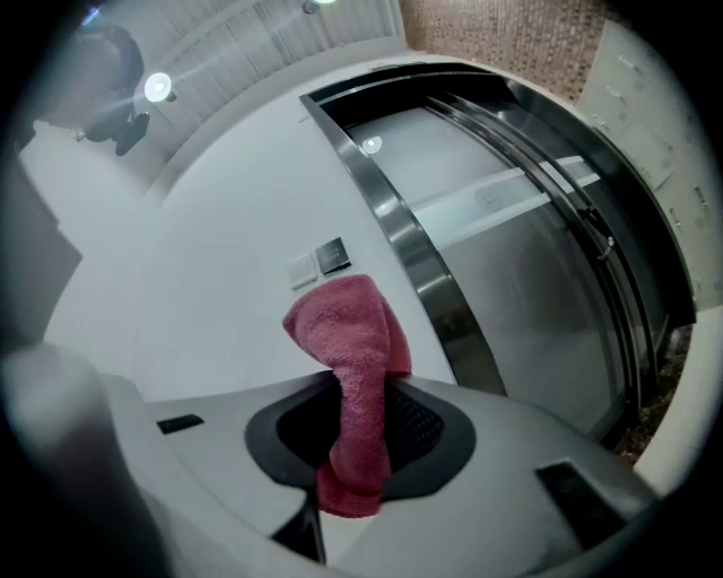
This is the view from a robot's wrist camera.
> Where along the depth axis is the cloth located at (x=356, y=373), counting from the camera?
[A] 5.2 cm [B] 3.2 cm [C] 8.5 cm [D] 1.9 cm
[C] 8.5 cm
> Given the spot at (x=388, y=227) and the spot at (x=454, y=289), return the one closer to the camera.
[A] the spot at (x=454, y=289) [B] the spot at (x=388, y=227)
[A] the spot at (x=454, y=289)
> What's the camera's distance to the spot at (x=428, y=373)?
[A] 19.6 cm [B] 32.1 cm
[B] 32.1 cm
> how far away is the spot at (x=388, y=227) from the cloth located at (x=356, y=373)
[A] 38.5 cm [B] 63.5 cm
[A] 38.5 cm
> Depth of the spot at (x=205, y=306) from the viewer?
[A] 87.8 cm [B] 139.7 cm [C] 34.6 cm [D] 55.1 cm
[D] 55.1 cm
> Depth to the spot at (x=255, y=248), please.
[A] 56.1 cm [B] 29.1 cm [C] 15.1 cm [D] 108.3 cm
[A] 56.1 cm
